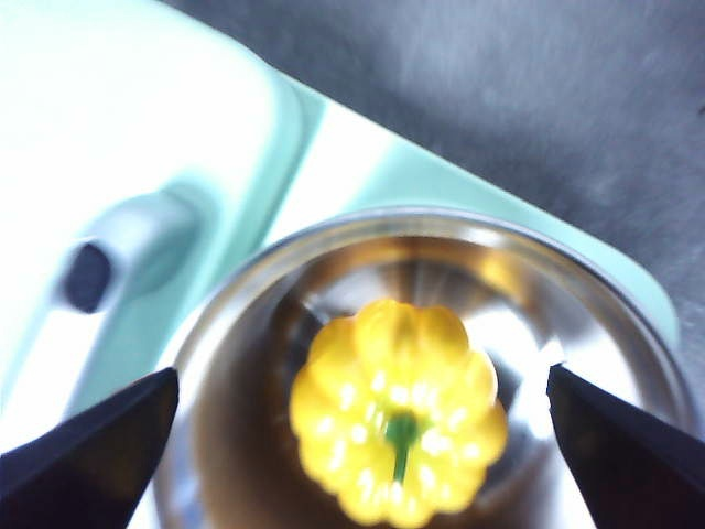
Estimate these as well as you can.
the point at (563, 171) z distance from camera - 0.258 metres
the yellow pumpkin seen at (397, 413) range from camera - 0.166 metres
the point at (310, 207) depth from viewpoint - 0.201 metres
